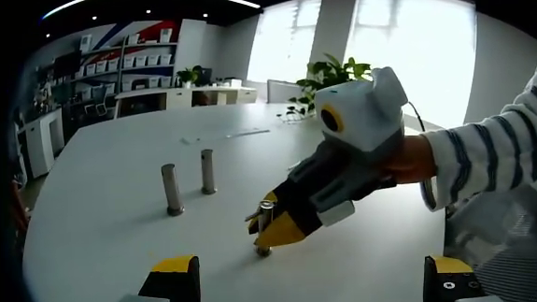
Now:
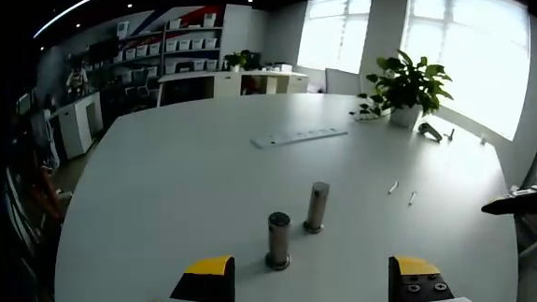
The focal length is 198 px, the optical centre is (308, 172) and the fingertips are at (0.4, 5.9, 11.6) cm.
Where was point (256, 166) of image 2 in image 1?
[185, 163]
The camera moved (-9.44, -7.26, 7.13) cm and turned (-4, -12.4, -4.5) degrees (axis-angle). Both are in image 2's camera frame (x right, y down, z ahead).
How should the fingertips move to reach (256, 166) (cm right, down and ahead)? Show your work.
Match in image 1: (185, 163)
Lens distortion: too large to triangulate
Depth by eye ≈ 34.8 cm
Right of the camera ≈ -9.4 cm
Down from the camera ≈ -1.0 cm
Offset = (right, down, depth) - fingertips = (-9.4, -1.0, 34.8) - (0.4, 5.9, 11.6) = (-9.8, -6.9, 23.2) cm
Would the fingertips close on that exact spot? no
